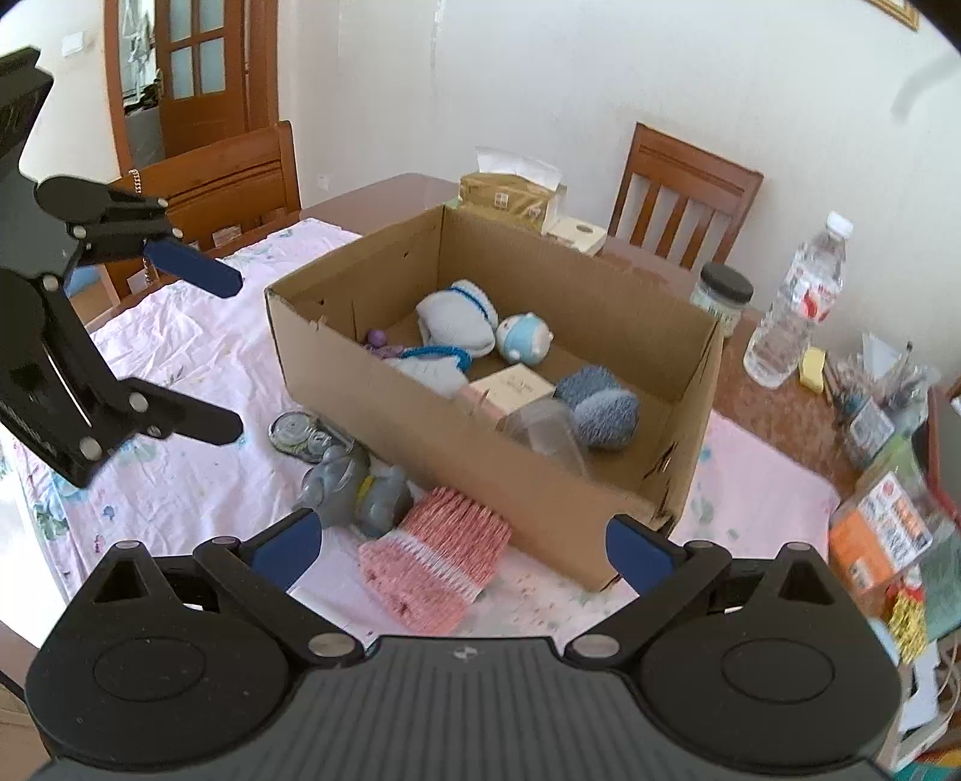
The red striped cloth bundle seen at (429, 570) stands 3.4 cm high.
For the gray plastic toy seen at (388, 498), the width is 2.8 cm.
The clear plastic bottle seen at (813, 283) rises 18.5 cm from the table.
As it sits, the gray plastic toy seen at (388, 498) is 3.9 cm tall.
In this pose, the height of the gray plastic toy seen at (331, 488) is 3.9 cm.
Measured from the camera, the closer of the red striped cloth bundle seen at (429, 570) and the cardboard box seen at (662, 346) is the red striped cloth bundle.
